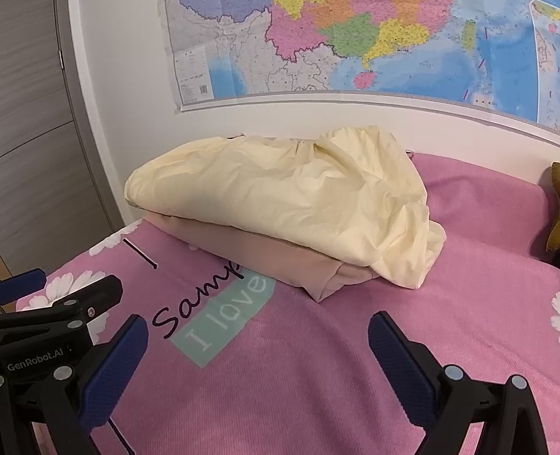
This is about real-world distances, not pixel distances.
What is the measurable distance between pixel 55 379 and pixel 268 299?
0.220 meters

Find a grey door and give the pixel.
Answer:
(11, 111)

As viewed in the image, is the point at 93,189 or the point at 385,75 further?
the point at 93,189

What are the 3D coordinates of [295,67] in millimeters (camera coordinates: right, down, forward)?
(33, -287, 433)

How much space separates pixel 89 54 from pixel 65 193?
2.114 ft

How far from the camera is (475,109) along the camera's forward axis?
0.960 ft

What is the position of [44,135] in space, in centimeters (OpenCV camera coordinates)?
(-97.7, -40.4, 78.9)

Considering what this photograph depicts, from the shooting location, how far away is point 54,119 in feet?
2.670

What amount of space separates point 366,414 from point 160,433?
0.486 feet

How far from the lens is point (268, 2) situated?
1.241 ft

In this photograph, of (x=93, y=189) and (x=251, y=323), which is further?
(x=93, y=189)

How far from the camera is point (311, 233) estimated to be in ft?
0.805

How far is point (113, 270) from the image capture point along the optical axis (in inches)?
12.63

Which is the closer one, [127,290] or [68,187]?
[127,290]

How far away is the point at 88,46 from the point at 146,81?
54.7cm

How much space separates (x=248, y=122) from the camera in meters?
0.566

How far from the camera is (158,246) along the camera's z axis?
14.03 inches

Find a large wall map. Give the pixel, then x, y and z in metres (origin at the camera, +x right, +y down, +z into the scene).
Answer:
[344,13], at (0.109, -0.334, 0.326)

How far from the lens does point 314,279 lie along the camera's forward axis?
25.4cm
